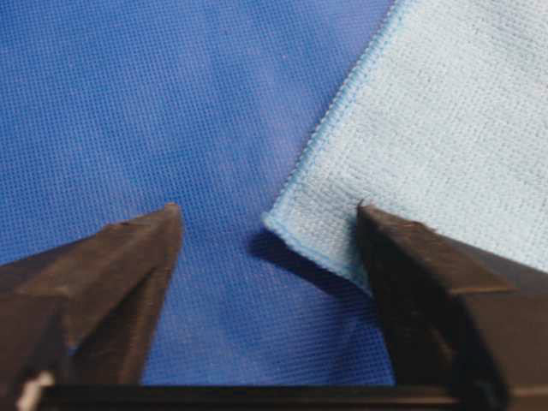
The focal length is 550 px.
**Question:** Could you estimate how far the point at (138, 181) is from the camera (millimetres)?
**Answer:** The distance between the lens and the point at (138, 181) is 168 millimetres.

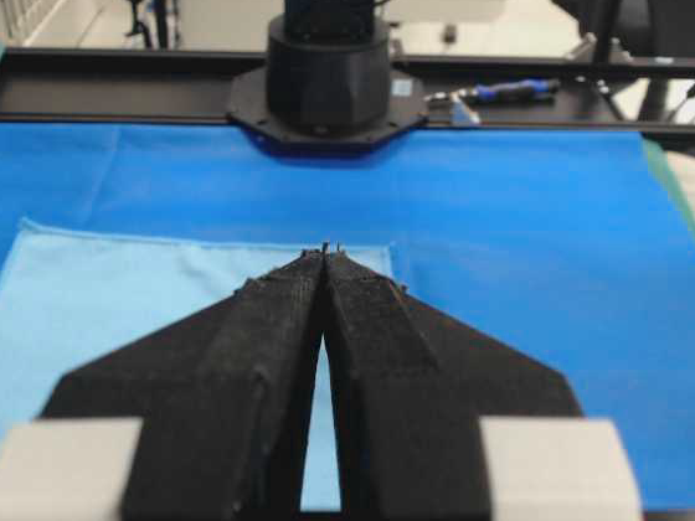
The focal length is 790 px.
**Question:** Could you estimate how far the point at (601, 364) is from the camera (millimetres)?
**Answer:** The distance between the lens and the point at (601, 364) is 107 millimetres.

